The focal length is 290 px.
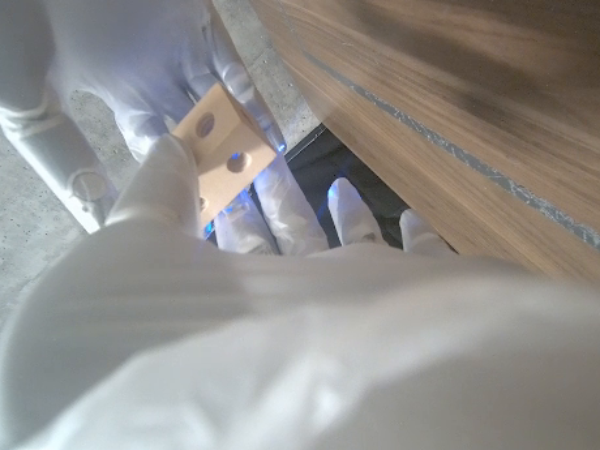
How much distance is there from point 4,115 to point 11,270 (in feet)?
3.03

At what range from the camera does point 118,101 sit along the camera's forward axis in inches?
6.40

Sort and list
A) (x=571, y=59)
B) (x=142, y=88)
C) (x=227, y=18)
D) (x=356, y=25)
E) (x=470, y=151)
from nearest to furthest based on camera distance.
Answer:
(x=571, y=59) < (x=142, y=88) < (x=470, y=151) < (x=356, y=25) < (x=227, y=18)

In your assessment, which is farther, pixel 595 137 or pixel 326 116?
pixel 326 116

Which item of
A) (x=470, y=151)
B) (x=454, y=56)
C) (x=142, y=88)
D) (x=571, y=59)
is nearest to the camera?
(x=571, y=59)

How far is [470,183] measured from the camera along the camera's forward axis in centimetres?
29.0

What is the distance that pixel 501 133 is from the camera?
0.21 metres

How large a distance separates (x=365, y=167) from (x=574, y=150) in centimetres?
51.1

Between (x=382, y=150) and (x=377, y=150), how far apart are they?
2.6 centimetres

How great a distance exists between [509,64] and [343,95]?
339 millimetres

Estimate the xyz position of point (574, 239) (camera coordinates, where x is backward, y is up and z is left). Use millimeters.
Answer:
(-207, -10, -203)

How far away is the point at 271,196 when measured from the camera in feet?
0.52

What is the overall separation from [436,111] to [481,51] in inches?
3.50

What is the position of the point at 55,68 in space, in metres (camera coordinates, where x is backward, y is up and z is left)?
(-0.132, 0.062, 0.106)

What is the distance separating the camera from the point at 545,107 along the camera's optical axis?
161mm

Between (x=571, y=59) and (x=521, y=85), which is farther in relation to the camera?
(x=521, y=85)

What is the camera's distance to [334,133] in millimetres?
754

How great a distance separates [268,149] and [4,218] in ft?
2.86

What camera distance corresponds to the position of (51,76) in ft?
0.43

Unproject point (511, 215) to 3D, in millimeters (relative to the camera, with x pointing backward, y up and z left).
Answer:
(-261, 7, -196)

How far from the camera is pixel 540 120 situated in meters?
0.17

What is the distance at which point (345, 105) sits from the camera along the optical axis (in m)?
0.51

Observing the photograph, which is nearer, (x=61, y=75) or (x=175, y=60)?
(x=61, y=75)
